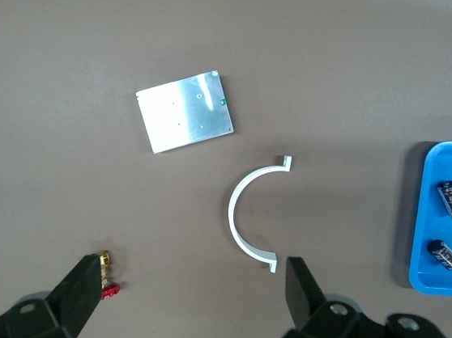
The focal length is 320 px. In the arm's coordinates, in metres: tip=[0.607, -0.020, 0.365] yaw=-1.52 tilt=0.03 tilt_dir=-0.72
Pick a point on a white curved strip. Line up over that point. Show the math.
White curved strip: at (265, 256)
Going straight down, the gripper lands at: (203, 177)
Offset right in the picture: about 0.102 m
Offset up in the picture: about -0.137 m
Picture right, in the arm's axes = (cos(yaw), sin(yaw)) = (cos(-1.52), sin(-1.52)) = (0.051, -0.999)
Picture up, in the arm's axes = (-sin(yaw), cos(yaw)) = (0.999, 0.051)
Move = offset right * picture right + offset up * picture up = 0.102 * (0.051, -0.999) + (-0.137) * (0.999, 0.051) = (-0.132, -0.109) m
New position = tip + move = (0.607, -0.020) + (-0.132, -0.109) = (0.475, -0.129) m
Length of the move = sqrt((-0.132)^2 + (-0.109)^2) = 0.171 m
Lined up before the move (within 0.02 m)? 0.171 >= 0.02, so no
